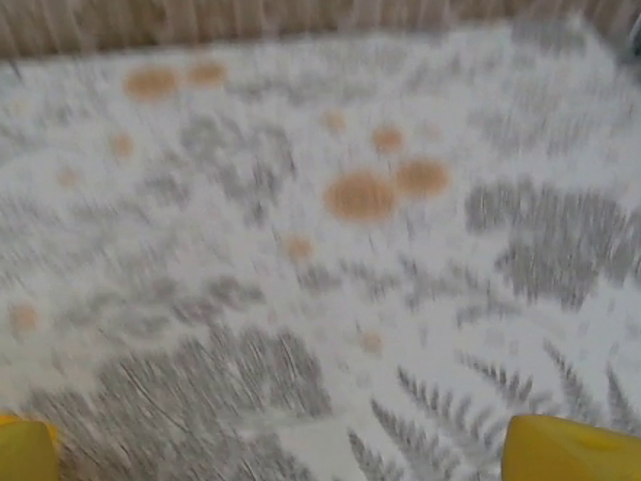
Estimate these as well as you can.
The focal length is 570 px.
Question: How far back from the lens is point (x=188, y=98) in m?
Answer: 0.39 m

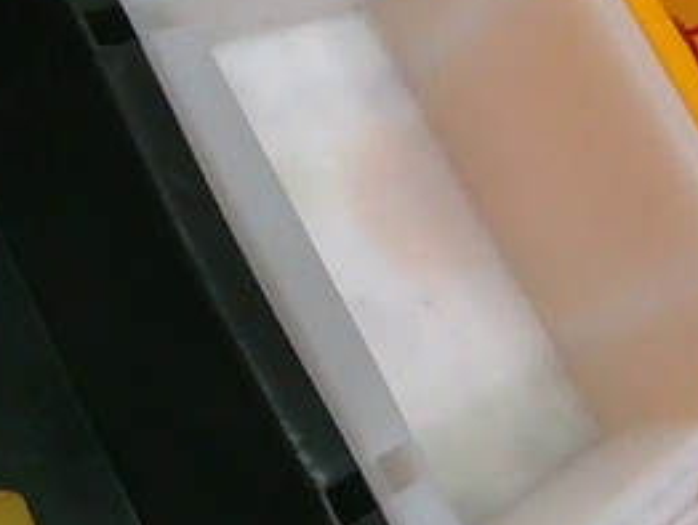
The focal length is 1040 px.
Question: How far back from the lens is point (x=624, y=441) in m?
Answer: 0.27 m

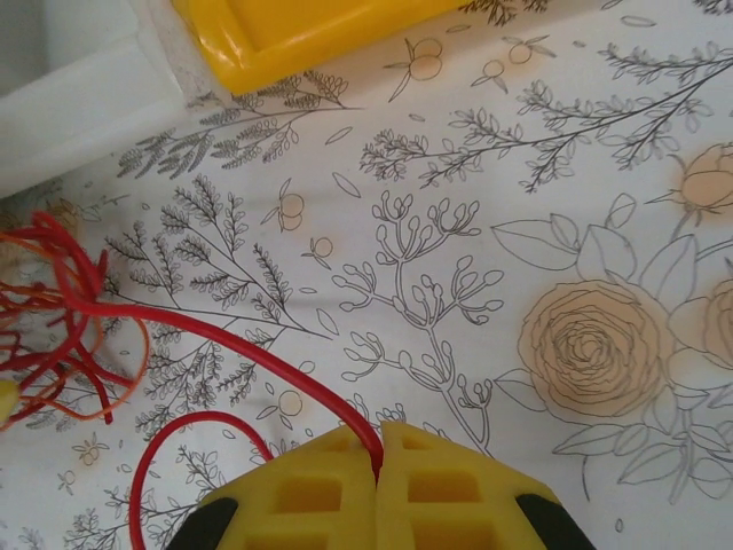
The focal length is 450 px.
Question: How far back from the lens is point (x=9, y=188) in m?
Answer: 0.17 m

